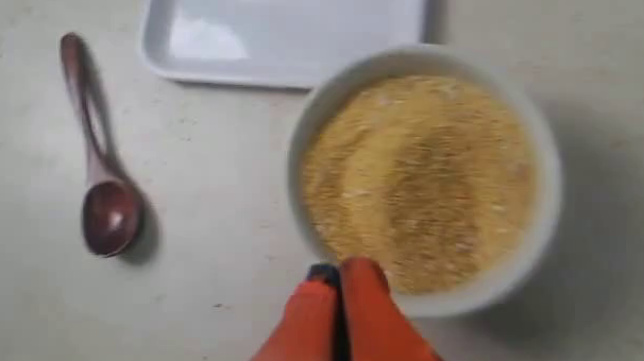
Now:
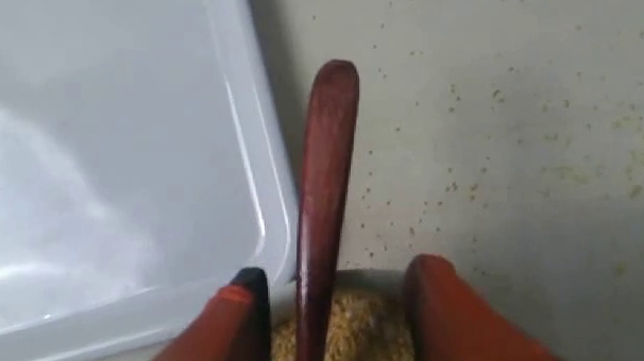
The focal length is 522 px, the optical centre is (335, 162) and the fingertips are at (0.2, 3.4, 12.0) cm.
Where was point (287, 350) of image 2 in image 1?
[400, 89]
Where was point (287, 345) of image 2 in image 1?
[401, 86]
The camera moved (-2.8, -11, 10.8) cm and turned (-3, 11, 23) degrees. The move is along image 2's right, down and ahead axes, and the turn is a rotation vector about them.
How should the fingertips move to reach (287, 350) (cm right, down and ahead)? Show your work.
Same point in image 1: (400, 89)
Lens distortion: small
Without the rotation = (400, 89) rotated by (3, -11, -23) degrees = (263, 62)
Shift in y = 62 - 350 = -288 px
Pixels from centre = 62 - 162 = -100 px
Depth = (focal length · move down - pixels from centre · move ahead) / shift = (522 · (-11) - (-100) · 10.8) / (-288) = (-5742 - (-1080)) / (-288) = -4662 / (-288) = 16.2 cm
Right of the camera = (x - centre x) · depth / focal length = (287 - 335) · 16.2 / 522 = -1.5 cm
Down from the camera = (y - centre y) · depth / focal length = (350 - 162) · 16.2 / 522 = 5.8 cm
Offset = (right, down, depth) - fingertips = (-1.5, 5.8, 16.2) - (0.2, 3.4, 12.0) = (-1.7, 2.4, 4.2) cm
Would closing now pinch that exact spot? no
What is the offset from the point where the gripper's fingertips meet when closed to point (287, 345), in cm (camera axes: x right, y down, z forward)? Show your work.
Same point in image 1: (401, 86)
Lens distortion: small
Without the rotation = (401, 86) rotated by (3, -11, -23) degrees = (262, 58)
Shift in y = 58 - 345 = -287 px
Pixels from centre = 58 - 162 = -104 px
Depth = (focal length · move down - pixels from centre · move ahead) / shift = (522 · (-11) - (-104) · 10.8) / (-287) = (-5742 - (-1123.2)) / (-287) = -4618.8 / (-287) = 16.1 cm
Right of the camera = (x - centre x) · depth / focal length = (287 - 335) · 16.1 / 522 = -1.5 cm
Down from the camera = (y - centre y) · depth / focal length = (345 - 162) · 16.1 / 522 = 5.6 cm
Offset = (right, down, depth) - fingertips = (-1.5, 5.6, 16.1) - (0.2, 3.4, 12.0) = (-1.7, 2.2, 4.1) cm
Would closing now pinch that exact spot? no
